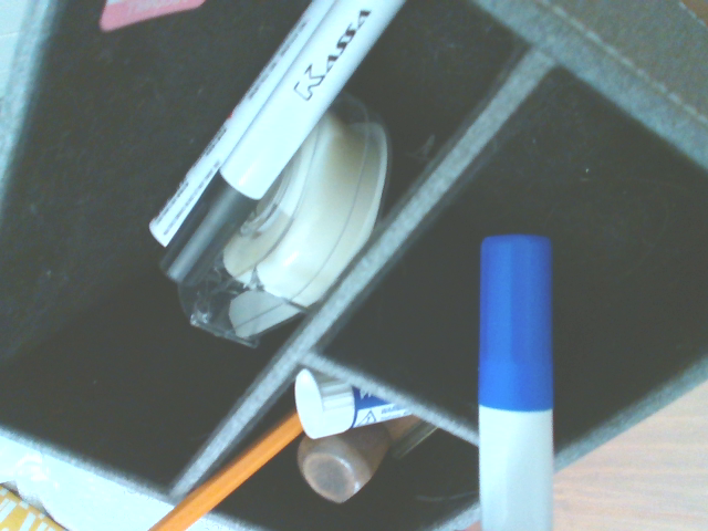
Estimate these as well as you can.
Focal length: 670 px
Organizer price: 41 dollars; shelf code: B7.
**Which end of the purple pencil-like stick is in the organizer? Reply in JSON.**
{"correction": "The pencil-like stick is orange, not purple", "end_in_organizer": "upper right"}

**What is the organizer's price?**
The organizer's price is 41 dollars.

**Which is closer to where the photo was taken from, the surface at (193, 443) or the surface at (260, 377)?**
surface at (260, 377)

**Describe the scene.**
A dark organizer with grey edges and dividers holds markers, a clear tape dispenser and other small items. A white marker with a blue cap is in the foreground at the right. A pale wood-like surface shows at the lower right.

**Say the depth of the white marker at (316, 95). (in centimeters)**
17.7

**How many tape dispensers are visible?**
There is one tape dispenser.

